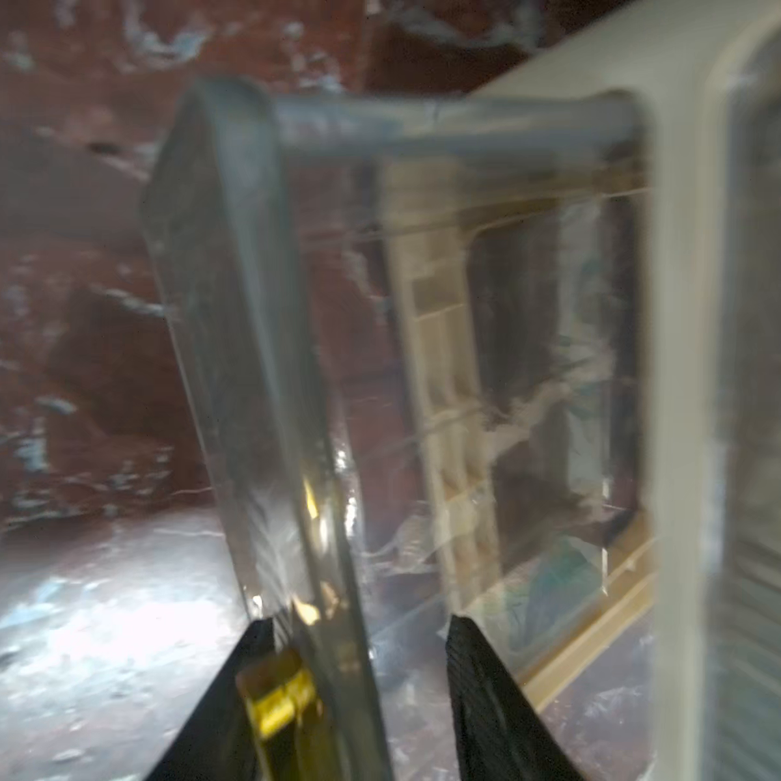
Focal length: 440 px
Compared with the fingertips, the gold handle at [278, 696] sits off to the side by 1.4 cm to the left.
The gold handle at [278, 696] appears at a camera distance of 7.2 cm.
